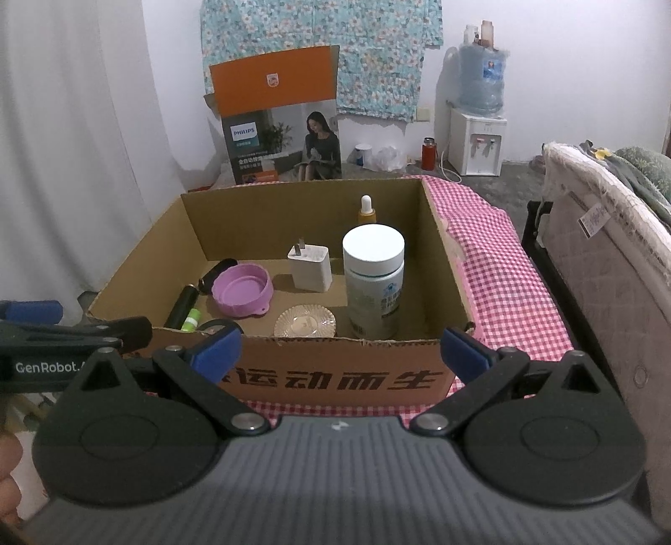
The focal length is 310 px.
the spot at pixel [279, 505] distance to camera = 1.5 in
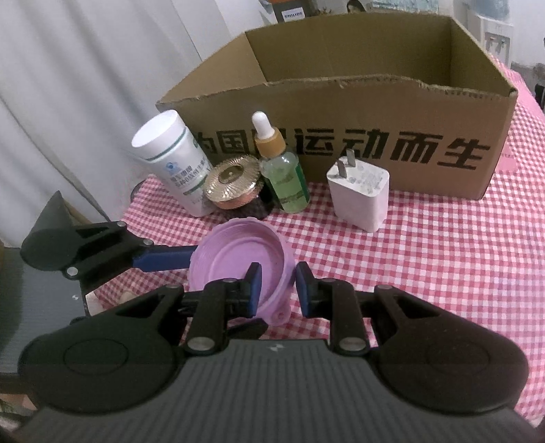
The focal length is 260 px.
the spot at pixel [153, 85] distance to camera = 44.0 in
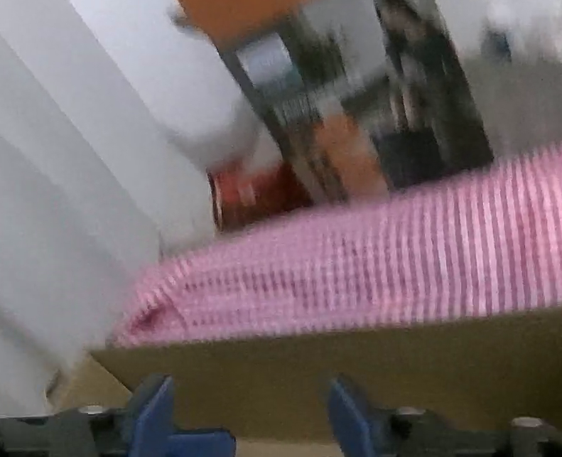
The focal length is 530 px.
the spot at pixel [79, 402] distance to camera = 12.5 in
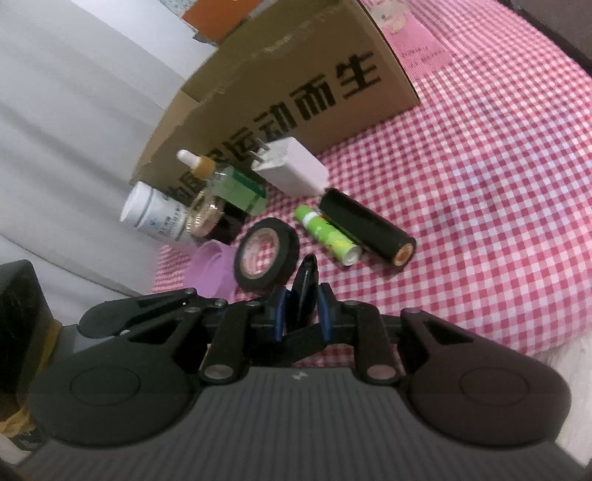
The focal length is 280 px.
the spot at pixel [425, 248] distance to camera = 6.3 in
